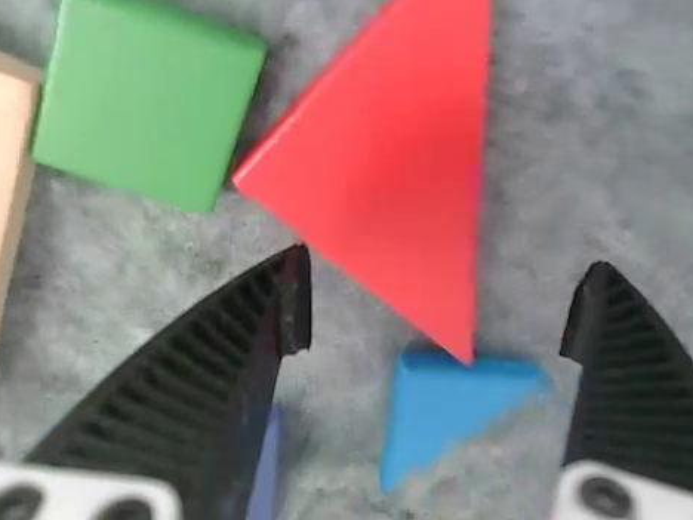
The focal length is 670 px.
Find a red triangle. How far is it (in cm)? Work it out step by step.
Position in the image: (399, 142)
Endpoints: (281, 118), (486, 132)
Apparent size = √((486 - 281)² + (132 - 118)²) = 205 px
Real size ≈ 3.8 cm
Distance from the camera = focal length · real size / apparent size = 670 · 3.8 / 205 = 12.4 cm
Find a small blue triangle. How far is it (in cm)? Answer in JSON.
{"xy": [450, 403], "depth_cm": 14.9}
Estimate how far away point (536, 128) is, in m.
0.124
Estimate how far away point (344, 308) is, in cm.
14.4
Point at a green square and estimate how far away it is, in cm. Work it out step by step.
Position in the image: (142, 95)
Endpoints: (47, 64), (240, 127)
Apparent size = √((240 - 47)² + (127 - 64)²) = 203 px
Real size ≈ 3.5 cm
Distance from the camera = focal length · real size / apparent size = 670 · 3.5 / 203 = 11.6 cm
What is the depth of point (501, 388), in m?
0.148
